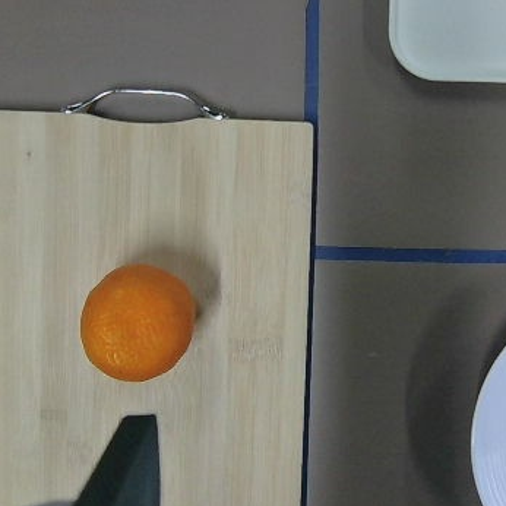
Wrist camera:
Measured across, the orange comes to 0.069 m.
